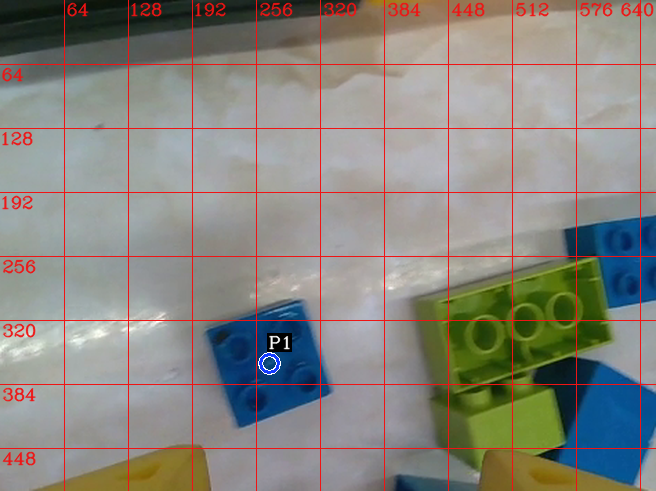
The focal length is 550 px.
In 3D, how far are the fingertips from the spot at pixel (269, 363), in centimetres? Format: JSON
{"estimate_cm": 7.6}

